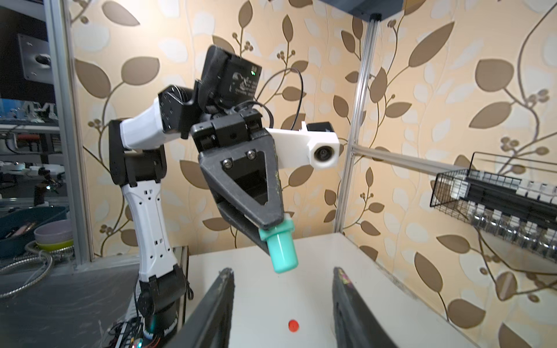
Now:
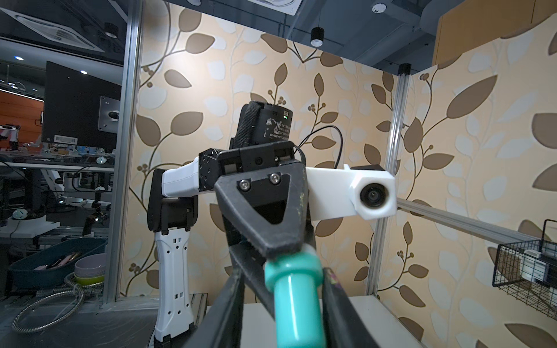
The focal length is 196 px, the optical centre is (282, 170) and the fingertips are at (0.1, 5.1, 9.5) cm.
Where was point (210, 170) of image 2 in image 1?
[173, 109]
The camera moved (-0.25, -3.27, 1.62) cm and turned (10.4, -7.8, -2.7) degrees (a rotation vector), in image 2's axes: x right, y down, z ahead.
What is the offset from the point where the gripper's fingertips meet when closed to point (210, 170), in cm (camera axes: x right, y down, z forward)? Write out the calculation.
In image 1: (173, 109)
Lens distortion: small, but non-square pixels can throw off triangulation
Estimated depth ≈ 29.5 cm
Right of the camera ≈ -11.0 cm
Down from the camera ≈ -0.1 cm
From the fingertips = (right, down, depth) − fingertips = (-11.0, -0.1, 29.5) − (0.1, 5.1, 9.5) = (-11.1, -5.2, 20.0) cm
Would the fingertips close on that exact spot? no
